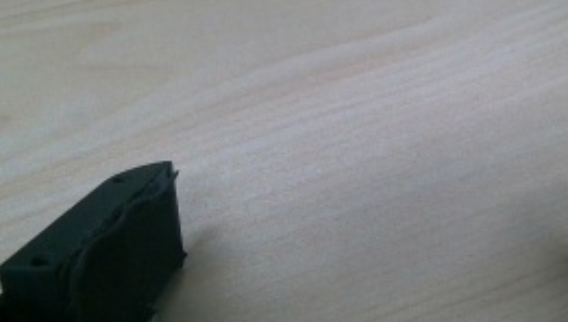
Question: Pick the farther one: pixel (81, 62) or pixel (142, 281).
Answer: pixel (81, 62)

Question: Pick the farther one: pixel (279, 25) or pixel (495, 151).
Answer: pixel (279, 25)

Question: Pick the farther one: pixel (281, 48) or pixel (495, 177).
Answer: pixel (281, 48)

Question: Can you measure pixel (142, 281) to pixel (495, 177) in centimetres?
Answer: 8

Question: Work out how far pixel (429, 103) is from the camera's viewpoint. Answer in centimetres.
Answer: 12

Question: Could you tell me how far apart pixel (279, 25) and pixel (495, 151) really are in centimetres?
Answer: 7

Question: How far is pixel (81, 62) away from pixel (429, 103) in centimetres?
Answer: 9

